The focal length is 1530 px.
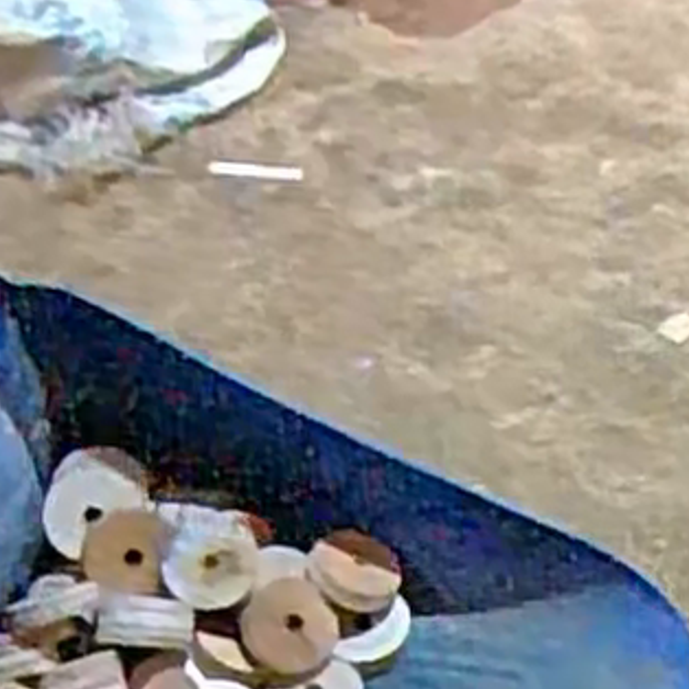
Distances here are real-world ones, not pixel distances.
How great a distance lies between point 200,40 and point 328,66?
105 millimetres

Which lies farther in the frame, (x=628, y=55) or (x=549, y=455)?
(x=628, y=55)

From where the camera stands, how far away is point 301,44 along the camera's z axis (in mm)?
1333

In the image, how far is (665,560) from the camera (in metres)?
0.898

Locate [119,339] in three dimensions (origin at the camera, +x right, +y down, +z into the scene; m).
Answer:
(-0.120, -0.002, 0.843)

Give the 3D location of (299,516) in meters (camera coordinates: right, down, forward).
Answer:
(-0.025, 0.097, 0.859)

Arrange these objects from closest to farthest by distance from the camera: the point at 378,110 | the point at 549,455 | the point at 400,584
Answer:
the point at 400,584
the point at 549,455
the point at 378,110

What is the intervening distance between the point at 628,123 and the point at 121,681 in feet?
2.260

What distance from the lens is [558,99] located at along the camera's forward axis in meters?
1.276

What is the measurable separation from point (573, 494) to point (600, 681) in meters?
0.170

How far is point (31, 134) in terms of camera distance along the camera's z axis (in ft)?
3.871

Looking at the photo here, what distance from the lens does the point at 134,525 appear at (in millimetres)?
825

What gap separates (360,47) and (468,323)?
1.121 feet

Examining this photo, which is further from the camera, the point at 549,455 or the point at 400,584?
the point at 549,455

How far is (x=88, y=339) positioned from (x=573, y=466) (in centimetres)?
32.5

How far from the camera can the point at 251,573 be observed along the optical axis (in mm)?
829

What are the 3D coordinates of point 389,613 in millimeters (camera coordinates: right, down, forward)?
(25, 149, 841)

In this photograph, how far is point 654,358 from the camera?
1.048 m

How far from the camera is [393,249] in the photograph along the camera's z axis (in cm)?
114.0

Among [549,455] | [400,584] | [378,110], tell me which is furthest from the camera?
[378,110]

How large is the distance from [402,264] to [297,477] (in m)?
0.309

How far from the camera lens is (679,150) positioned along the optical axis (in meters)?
1.239
